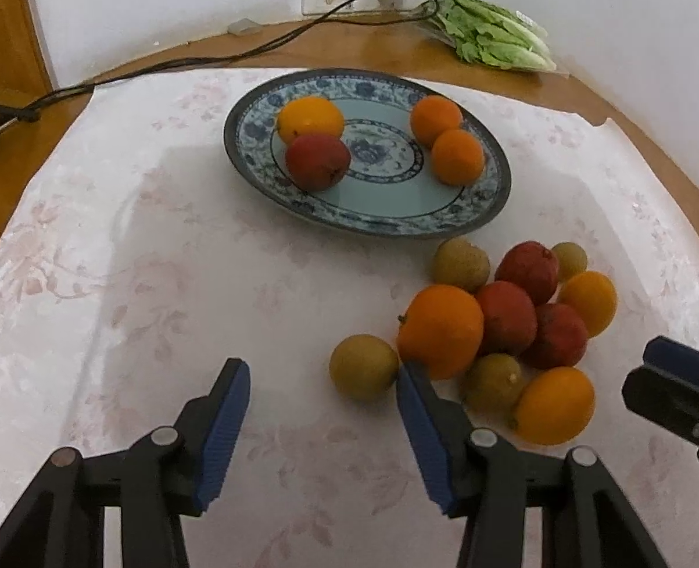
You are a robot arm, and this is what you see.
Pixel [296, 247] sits 6.5 inches from the camera.
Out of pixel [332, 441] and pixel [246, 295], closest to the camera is pixel [332, 441].
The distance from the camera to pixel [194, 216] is 6.5 inches.
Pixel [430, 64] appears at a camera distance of 13.5 inches.
